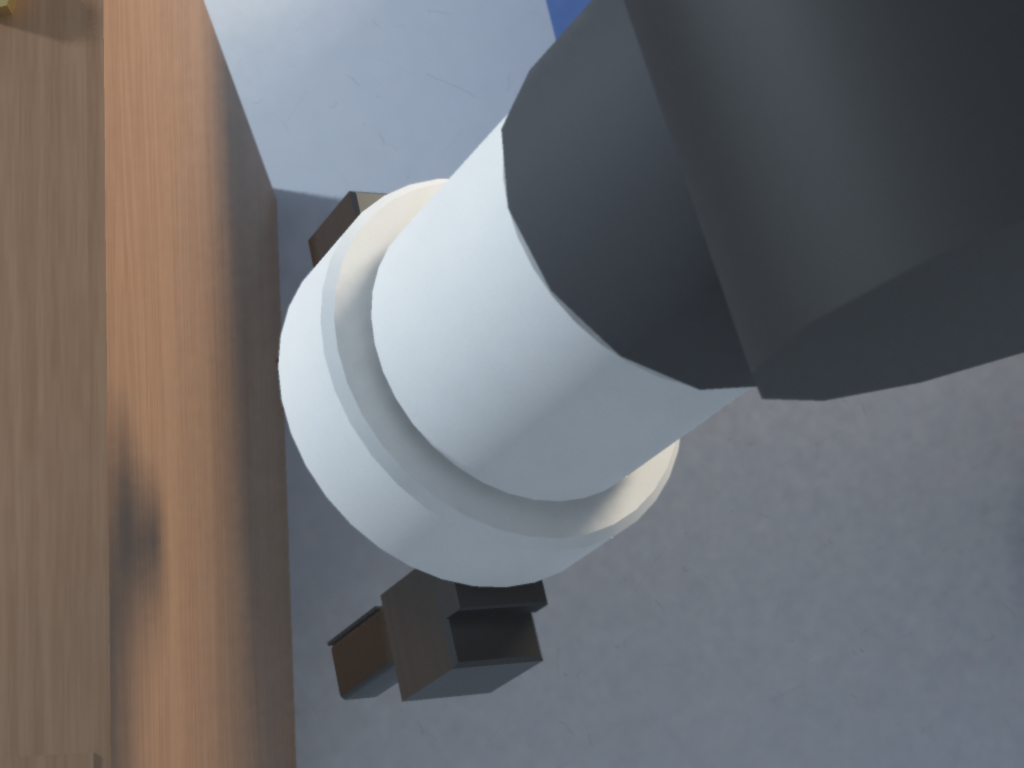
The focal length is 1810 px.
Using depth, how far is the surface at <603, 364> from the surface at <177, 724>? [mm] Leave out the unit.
200
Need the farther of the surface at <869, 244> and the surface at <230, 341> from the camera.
surface at <230, 341>
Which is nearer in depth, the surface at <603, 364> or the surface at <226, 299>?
surface at <603, 364>
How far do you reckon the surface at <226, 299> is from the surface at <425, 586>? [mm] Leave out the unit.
241
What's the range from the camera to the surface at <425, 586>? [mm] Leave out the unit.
370
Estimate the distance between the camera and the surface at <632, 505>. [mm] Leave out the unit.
360
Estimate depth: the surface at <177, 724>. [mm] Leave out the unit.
453
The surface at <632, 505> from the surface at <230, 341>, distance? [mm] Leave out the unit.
262
